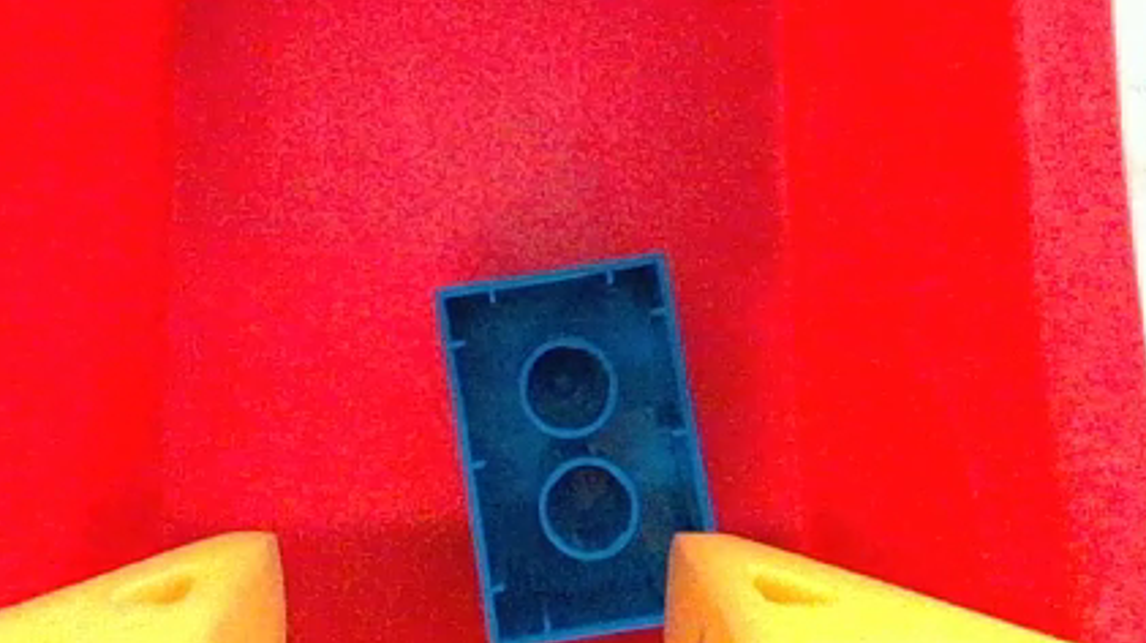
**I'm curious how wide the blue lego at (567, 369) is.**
Around 1.2 inches.

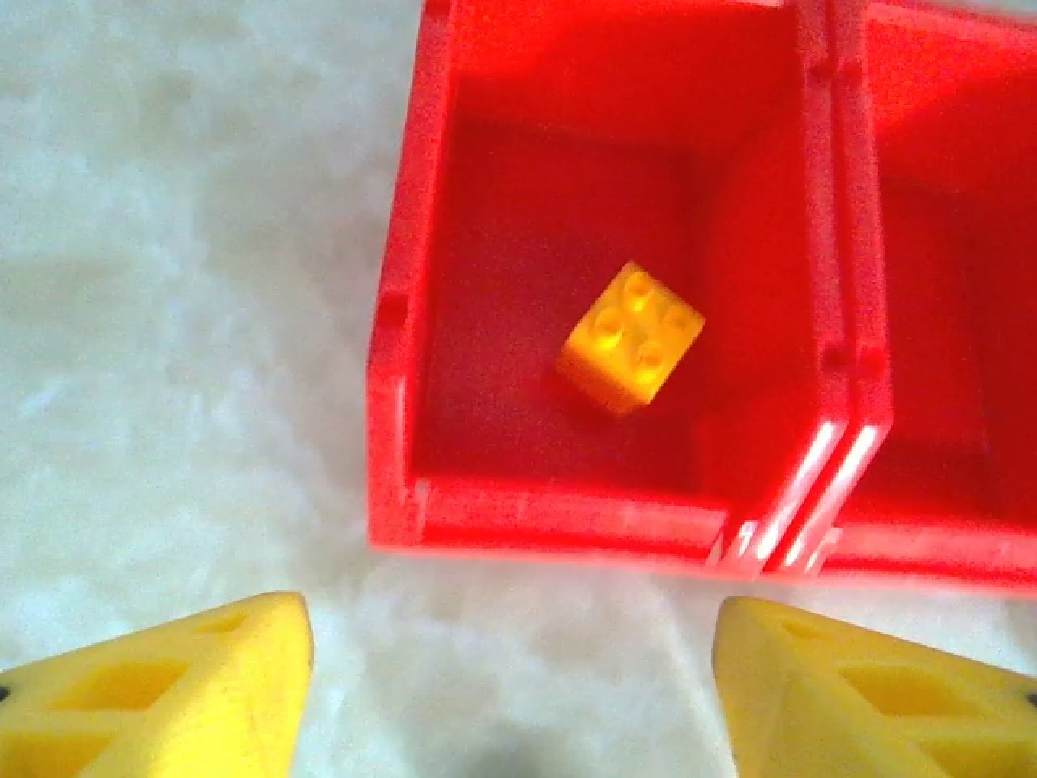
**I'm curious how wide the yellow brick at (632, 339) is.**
Around 1.2 inches.

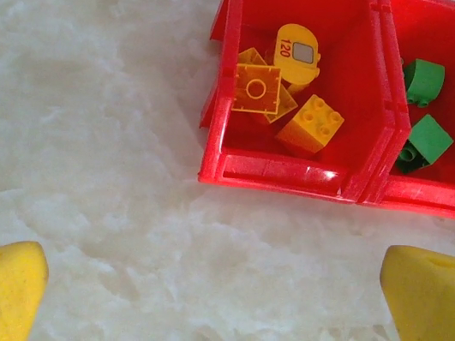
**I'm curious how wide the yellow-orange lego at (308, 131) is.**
Around 1.2 inches.

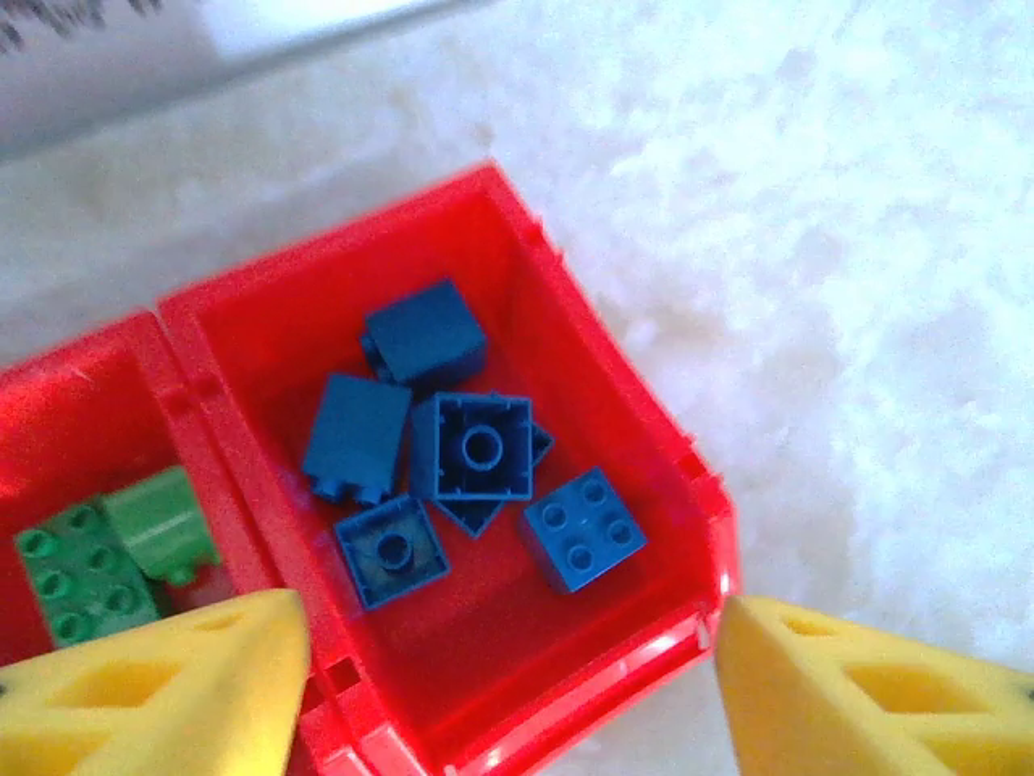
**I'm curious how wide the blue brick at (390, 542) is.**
Around 1.3 inches.

